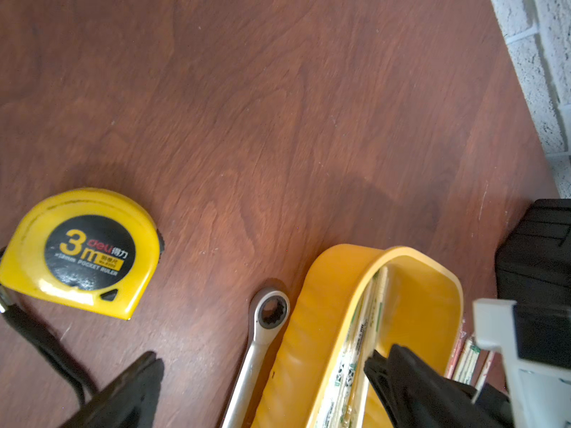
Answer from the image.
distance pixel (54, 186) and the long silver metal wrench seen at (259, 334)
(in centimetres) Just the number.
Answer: 15.4
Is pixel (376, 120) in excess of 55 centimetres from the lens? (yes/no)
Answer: No.
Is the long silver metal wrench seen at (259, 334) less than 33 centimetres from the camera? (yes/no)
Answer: Yes.
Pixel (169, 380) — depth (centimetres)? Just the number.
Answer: 16.1
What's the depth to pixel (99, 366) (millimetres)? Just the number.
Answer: 139
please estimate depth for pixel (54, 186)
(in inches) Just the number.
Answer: 4.7
